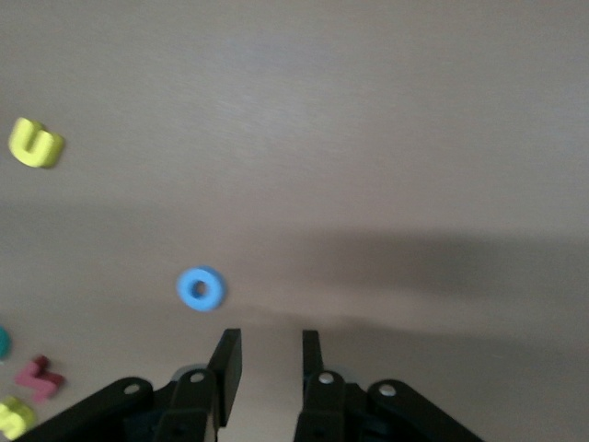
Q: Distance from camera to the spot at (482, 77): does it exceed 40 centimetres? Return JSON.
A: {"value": false}
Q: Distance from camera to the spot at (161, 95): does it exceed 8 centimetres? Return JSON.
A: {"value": true}
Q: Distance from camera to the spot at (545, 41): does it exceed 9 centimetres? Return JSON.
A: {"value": true}
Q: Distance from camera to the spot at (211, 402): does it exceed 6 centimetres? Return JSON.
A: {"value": true}
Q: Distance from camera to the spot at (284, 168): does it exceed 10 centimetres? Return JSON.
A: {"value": true}
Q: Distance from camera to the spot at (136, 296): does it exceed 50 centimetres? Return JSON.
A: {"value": false}
